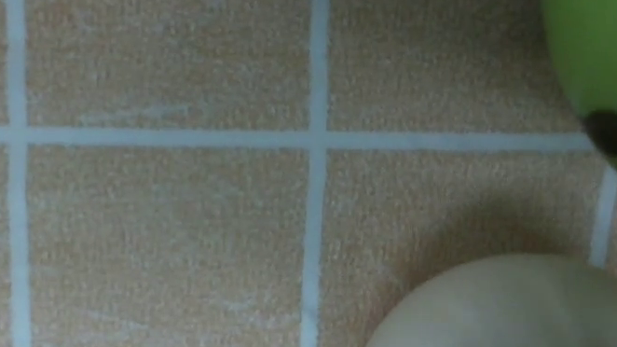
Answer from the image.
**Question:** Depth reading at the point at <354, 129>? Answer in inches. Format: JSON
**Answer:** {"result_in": 5.5}

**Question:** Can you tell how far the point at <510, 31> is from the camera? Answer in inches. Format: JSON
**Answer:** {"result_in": 5.6}

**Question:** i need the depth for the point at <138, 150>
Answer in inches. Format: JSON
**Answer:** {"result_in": 5.3}

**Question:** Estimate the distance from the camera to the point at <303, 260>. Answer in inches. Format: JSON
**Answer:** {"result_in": 5.5}

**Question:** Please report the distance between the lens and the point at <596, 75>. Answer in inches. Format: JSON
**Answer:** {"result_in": 4.3}

